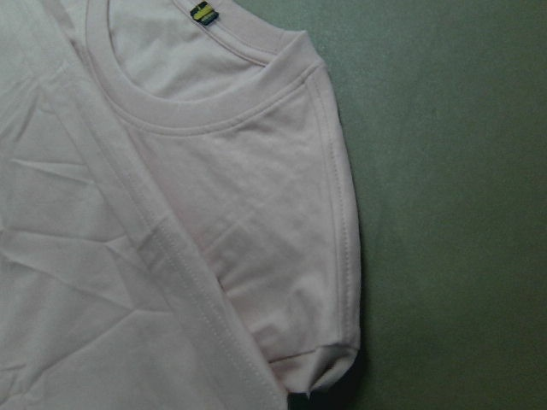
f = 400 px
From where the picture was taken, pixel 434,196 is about 17.3 cm away.
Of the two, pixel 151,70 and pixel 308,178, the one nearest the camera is pixel 308,178.
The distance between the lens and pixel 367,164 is 18.5 cm.
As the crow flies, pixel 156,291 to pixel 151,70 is 12.9 cm.
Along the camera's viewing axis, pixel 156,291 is 19.8 cm out.
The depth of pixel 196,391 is 18.0 cm.
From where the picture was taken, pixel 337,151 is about 19.0 cm away.
